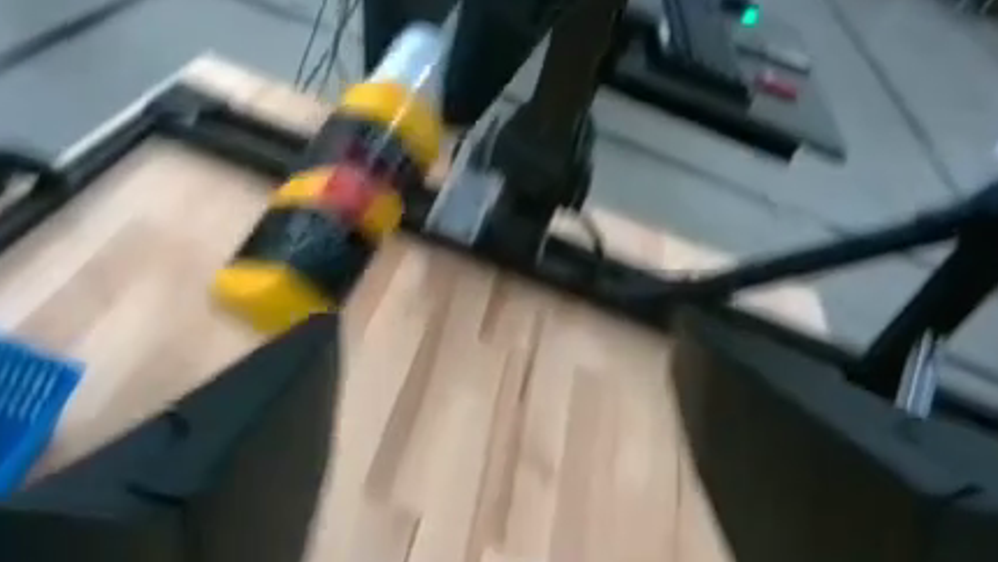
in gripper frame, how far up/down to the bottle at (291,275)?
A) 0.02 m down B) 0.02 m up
A
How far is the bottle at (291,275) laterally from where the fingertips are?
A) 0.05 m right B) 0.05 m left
B
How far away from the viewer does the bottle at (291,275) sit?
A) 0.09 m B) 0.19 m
B
